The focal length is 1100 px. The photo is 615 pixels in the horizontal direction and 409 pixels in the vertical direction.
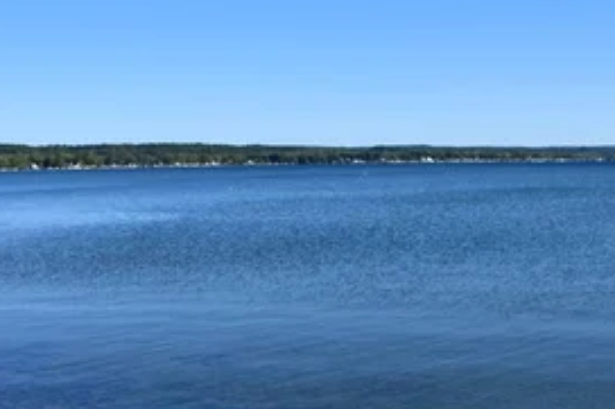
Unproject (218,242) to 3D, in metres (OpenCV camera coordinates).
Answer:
(-5.11, 2.27, 64.86)

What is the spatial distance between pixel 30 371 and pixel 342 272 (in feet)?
66.7

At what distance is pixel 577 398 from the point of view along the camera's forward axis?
72.8 feet

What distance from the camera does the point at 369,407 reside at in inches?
881

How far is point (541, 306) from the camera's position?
34859 mm

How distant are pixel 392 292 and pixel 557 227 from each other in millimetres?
34905

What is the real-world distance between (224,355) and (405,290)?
12593 millimetres

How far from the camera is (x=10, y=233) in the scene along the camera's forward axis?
8012 centimetres

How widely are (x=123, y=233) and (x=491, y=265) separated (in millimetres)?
35373

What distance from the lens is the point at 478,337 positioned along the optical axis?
29.6 m

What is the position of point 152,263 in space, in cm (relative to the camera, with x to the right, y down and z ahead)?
(-728, 283, 5343)

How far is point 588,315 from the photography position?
3275 centimetres

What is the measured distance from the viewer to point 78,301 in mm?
40686

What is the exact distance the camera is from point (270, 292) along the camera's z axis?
4094cm

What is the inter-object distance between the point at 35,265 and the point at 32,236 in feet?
73.8

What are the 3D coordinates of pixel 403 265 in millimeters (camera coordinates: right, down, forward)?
(4202, 2671, 48108)

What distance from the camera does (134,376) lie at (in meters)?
26.6
